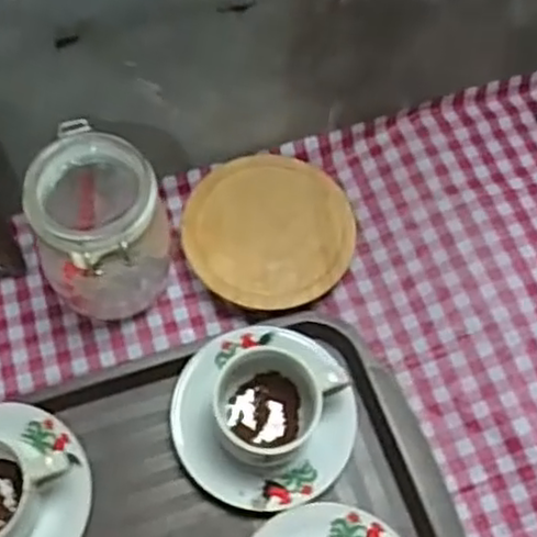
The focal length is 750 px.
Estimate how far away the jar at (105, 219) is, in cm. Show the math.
Edge pixels: (67, 120), (127, 317)
Real span ~ 16.9 cm
Apparent span = sqrt((127 - 67)**2 + (317 - 120)**2) = 206 px
Depth = focal length * real span / apparent span = 750 * 16.9 / 206 = 61.5 cm
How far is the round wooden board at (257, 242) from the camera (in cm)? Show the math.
Edge pixels: (180, 232), (356, 232)
Real span ~ 16.0 cm
Apparent span = 356 - 180 = 176 px
Depth = focal length * real span / apparent span = 750 * 16.0 / 176 = 68.2 cm
